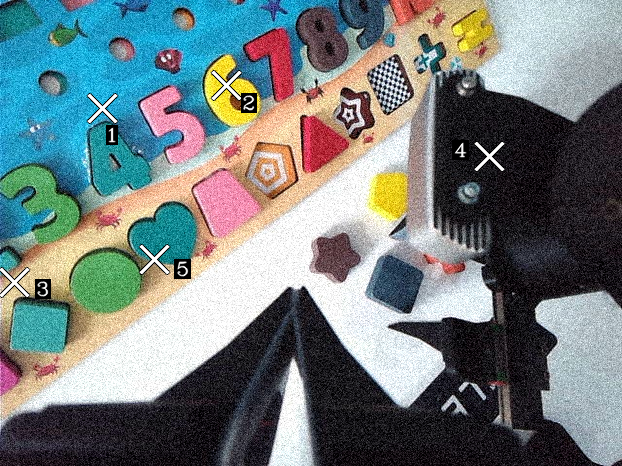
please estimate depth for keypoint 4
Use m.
0.136m or so.

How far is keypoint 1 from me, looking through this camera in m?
0.194m or so.

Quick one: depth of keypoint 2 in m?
0.215m, roughly.

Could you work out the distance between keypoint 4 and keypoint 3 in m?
Roughly 0.191m in a straight line.

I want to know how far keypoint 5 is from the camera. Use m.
Maybe 0.207m.

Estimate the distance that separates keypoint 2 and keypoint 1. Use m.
About 0.057m apart.

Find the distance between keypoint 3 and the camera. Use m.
About 0.185m.

